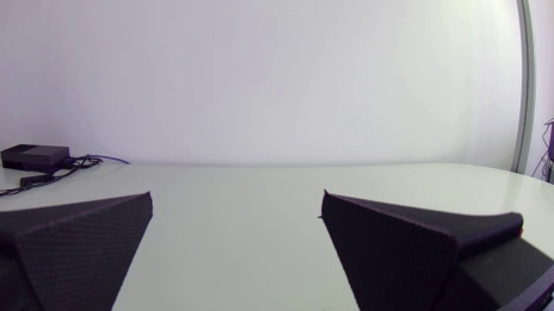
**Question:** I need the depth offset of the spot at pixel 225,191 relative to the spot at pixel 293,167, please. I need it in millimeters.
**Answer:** -208

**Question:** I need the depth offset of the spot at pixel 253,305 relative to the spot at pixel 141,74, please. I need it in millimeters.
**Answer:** -404

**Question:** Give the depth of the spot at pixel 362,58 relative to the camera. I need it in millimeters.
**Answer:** 786

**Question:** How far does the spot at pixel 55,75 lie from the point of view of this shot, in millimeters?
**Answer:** 634

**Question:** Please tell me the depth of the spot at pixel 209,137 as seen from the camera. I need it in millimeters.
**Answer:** 778

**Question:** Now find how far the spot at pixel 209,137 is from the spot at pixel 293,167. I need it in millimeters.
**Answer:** 267

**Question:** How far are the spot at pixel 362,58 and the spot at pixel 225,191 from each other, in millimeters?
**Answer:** 571

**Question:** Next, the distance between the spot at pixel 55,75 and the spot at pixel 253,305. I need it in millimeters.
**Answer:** 882

